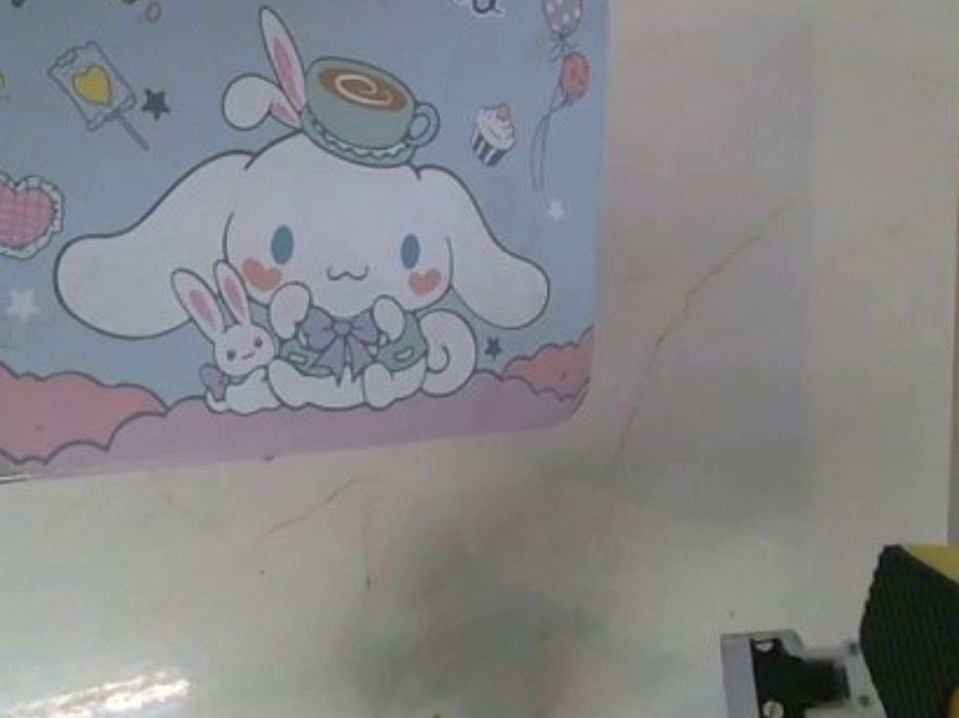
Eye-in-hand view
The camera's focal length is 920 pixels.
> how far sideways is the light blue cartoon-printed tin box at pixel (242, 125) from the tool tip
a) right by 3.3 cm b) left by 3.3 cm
b
